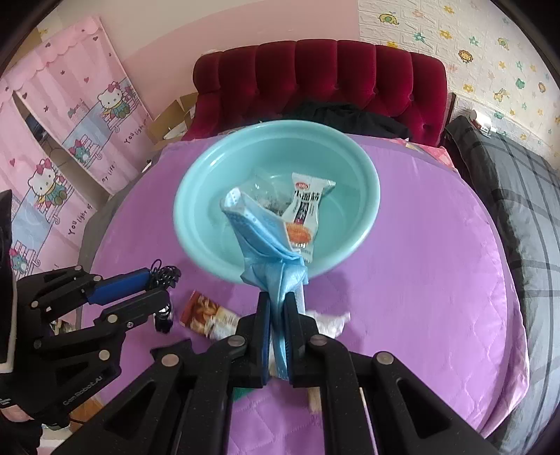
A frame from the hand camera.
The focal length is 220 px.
### checking depth order, the spot at pixel (287, 390) or the crumpled blue face mask at pixel (259, 238) nearer the camera?
crumpled blue face mask at pixel (259, 238)

### i need the depth for the spot at pixel (236, 408)
In centimeters, please. A rough figure will do.
22

### Of the brown food packet at pixel (209, 316) and the spot at pixel (136, 202), which is a longer way from the camera?
spot at pixel (136, 202)

### How much distance separates the camera from the spot at pixel (376, 254)? In centimeters, please. A rough figure will do.
28

### Please give distance of the spot at pixel (123, 202) from the brown food packet at pixel (209, 316). In centimeters, please. A rough figure will do.
38

### Can you measure the spot at pixel (136, 202) to the crumpled blue face mask at pixel (259, 238)? In centimeters, please. A rough figure will do.
45

### What's the distance to the spot at pixel (313, 326) from the camera position? In centimeters, please. A rough figure will do.
9

### Could you work out the distance between the spot at pixel (236, 408) and the spot at pixel (376, 254)? In centimeters, please. A rough figure will do.
29

